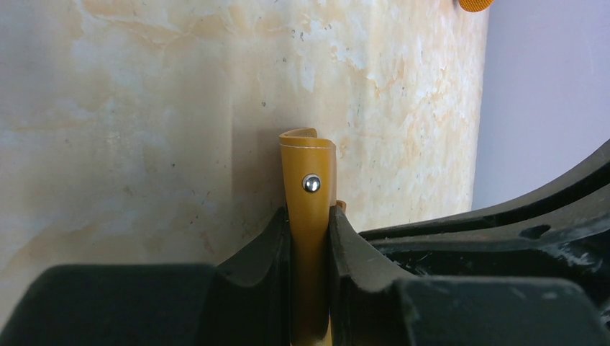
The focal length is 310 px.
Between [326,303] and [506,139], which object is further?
[506,139]

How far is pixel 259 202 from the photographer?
5.76 inches

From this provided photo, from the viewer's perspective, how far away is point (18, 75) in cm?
7.6

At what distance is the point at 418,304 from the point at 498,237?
0.094 meters

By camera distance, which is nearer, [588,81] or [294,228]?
[294,228]

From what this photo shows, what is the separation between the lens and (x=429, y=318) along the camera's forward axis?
30 mm

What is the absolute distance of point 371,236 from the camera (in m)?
0.153

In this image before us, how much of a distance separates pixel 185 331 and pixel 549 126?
2.400 feet

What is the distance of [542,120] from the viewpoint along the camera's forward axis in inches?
23.20

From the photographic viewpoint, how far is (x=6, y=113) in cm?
7.5

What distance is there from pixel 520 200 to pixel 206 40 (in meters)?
0.145

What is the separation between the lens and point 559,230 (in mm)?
93

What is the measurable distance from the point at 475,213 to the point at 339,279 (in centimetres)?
10.3

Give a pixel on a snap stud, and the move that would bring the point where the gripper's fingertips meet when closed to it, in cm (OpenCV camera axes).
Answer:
(309, 184), offset (0.0, -1.5, -4.1)

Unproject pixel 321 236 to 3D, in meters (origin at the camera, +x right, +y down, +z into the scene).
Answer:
(0.004, 0.023, 0.112)

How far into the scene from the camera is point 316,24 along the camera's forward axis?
0.168 metres

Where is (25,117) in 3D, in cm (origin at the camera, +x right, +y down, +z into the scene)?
(-7.2, -1.4, 7.7)

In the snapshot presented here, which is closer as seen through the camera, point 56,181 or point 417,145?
point 56,181
